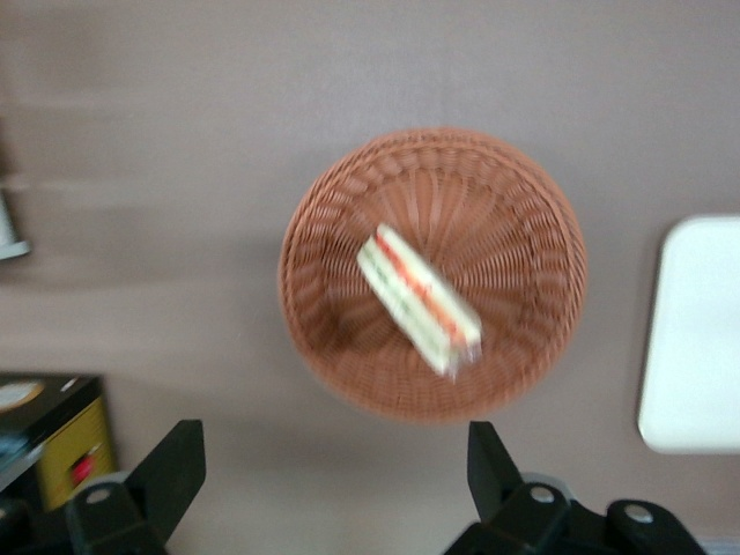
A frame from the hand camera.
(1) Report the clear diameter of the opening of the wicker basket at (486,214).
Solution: about 0.275 m
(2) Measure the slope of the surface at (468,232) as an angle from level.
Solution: about 8 deg
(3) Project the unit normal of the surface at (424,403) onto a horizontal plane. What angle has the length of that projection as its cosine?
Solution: about 38 deg
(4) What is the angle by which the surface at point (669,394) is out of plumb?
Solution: about 89 deg
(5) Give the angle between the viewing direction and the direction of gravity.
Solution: about 14 deg
